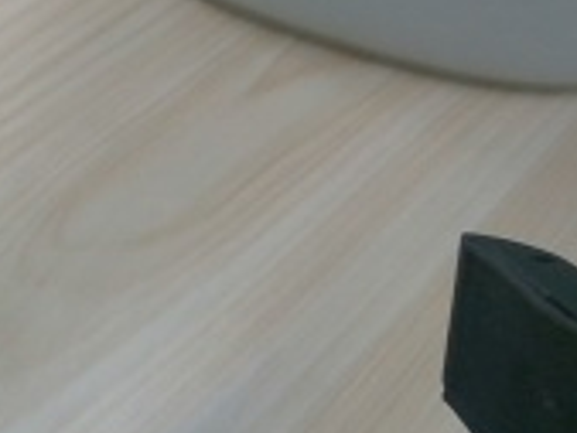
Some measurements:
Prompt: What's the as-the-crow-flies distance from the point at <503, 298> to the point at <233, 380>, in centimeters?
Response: Approx. 8.1 centimeters

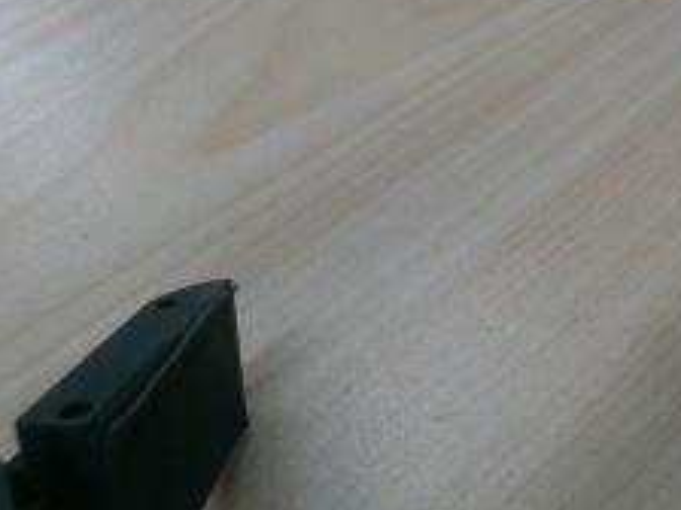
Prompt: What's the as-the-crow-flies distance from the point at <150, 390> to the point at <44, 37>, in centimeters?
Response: Approx. 11.7 centimeters

